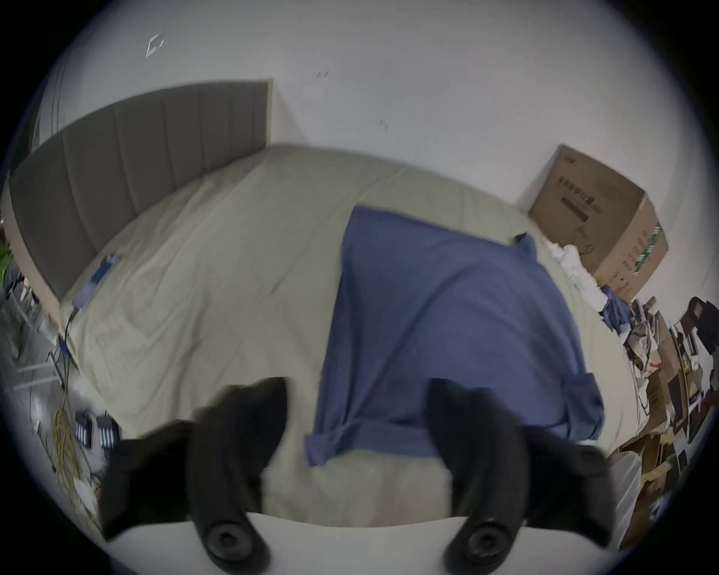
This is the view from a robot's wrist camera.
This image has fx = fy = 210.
- Ranking the point at <489, 277> and the point at <332, 137> by distance from the camera, which comes out farther?
= point at <332, 137>
- Estimate the distance between the camera and the point at <258, 348>. I need it in cm. Digits only.
= 21.6
- Has the point at <323, 270> got more than 13 cm of space between it and the camera?
= yep
- Give me the depth of the point at <303, 394>. I need it in cm. Digits only.
= 19.4
- How distant is the point at <323, 270> from the point at <489, 277> (cm)? Digits only.
= 32.6
